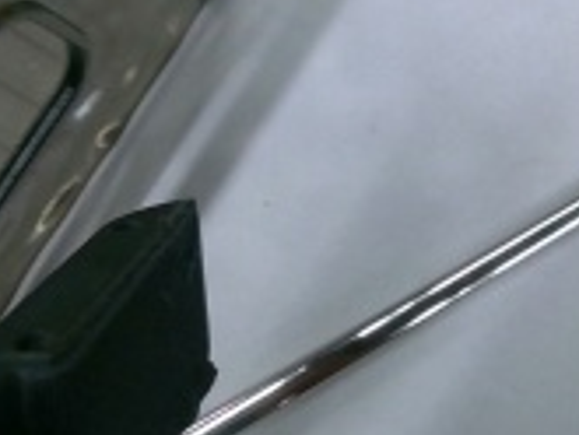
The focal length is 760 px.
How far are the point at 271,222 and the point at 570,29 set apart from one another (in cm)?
7.2

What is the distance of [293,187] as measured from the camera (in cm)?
15.7

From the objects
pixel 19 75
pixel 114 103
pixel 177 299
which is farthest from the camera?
pixel 114 103

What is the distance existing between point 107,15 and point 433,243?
2.90 inches

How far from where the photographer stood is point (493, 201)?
150 mm

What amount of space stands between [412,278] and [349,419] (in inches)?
1.21

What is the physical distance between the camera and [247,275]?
6.22 inches

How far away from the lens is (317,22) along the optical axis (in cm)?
15.6

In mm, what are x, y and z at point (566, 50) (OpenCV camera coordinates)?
(57, -34, 148)

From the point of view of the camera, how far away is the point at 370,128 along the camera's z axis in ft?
0.505

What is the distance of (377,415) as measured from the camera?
0.154 meters

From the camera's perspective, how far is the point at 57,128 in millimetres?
131

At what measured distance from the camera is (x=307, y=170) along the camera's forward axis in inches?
6.14

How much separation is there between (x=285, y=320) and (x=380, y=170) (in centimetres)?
3.6

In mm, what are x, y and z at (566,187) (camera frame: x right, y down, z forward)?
(56, -6, 148)

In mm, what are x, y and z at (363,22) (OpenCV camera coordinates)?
(15, -40, 154)

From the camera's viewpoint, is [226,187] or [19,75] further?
[226,187]

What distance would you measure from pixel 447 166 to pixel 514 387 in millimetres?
47

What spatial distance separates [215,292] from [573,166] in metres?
0.077

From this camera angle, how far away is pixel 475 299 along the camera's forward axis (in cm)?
15.1

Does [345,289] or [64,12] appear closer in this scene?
[64,12]

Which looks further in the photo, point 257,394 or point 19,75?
point 257,394

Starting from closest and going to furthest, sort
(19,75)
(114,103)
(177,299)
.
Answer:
(177,299)
(19,75)
(114,103)
